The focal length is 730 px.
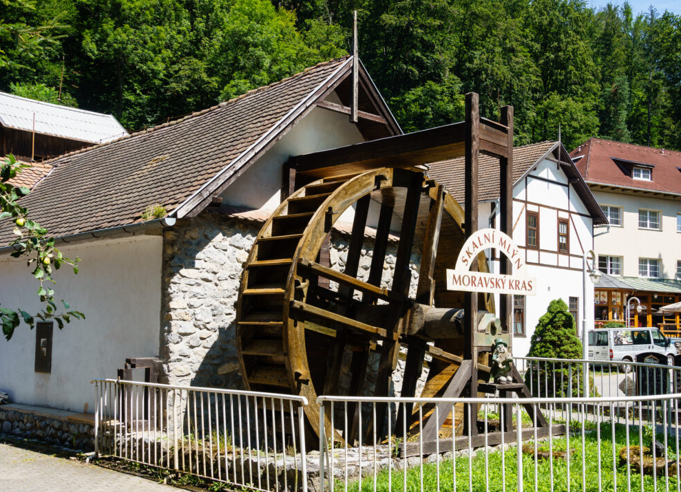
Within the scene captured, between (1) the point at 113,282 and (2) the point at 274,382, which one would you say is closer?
(2) the point at 274,382

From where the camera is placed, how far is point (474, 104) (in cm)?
768

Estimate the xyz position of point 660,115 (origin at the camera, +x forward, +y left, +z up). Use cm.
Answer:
(5423, -2374, 970)

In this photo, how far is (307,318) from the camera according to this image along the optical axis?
7924 mm

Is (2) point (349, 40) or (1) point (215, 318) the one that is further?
(2) point (349, 40)

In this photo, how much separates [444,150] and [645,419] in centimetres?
557

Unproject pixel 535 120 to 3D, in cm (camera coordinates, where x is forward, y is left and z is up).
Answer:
(4052, -1079, 694)

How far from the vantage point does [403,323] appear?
8.64 meters

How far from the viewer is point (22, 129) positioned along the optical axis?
80.4 feet

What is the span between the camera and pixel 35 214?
11.5 metres

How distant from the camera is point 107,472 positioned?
7.13m

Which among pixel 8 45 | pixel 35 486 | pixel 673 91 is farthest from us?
pixel 673 91

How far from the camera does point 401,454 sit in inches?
255

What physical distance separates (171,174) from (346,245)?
266 cm

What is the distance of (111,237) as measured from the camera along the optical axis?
877cm

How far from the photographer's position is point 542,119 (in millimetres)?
40832

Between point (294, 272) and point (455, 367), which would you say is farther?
point (455, 367)

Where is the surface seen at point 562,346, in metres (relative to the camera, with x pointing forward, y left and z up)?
(14.39, -4.37, -1.98)

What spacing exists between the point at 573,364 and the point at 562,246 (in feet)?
42.2

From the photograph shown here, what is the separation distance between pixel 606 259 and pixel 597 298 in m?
2.67

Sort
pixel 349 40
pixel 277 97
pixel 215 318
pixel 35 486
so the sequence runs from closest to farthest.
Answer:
pixel 35 486
pixel 215 318
pixel 277 97
pixel 349 40

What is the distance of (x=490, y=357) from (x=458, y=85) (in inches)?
1224

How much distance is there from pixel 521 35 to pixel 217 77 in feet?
70.0
